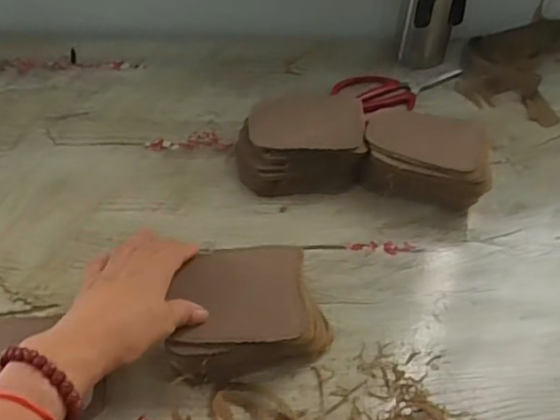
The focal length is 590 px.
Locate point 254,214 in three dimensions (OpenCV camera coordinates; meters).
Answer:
(-0.027, 0.005, 0.626)

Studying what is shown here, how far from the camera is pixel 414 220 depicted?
0.633 m

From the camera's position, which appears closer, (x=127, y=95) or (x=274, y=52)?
(x=127, y=95)

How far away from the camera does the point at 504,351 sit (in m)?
0.525

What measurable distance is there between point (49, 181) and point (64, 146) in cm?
6.0

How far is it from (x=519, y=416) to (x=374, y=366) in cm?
12.2

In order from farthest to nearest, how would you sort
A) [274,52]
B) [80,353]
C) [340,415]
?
[274,52] → [340,415] → [80,353]

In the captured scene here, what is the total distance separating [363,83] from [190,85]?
0.232 metres

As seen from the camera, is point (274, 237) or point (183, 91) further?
point (183, 91)

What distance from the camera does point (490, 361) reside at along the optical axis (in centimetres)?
51.8

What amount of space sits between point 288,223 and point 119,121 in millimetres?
258

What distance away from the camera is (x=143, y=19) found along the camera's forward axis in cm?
87.6

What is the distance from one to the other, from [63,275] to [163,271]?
0.577 feet

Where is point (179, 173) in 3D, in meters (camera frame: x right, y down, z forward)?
(-0.113, -0.041, 0.665)

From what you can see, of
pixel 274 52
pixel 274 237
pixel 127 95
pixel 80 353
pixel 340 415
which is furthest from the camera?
pixel 274 52

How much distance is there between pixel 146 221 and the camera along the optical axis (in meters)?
0.611

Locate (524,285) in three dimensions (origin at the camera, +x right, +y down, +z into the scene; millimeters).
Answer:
(239, 74, 580)

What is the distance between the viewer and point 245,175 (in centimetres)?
63.8

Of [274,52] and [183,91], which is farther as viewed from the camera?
[274,52]

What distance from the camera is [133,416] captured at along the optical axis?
0.466 metres

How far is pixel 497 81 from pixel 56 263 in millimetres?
607

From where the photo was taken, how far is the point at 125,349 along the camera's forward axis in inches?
14.94

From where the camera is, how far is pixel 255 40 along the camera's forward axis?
0.860 m
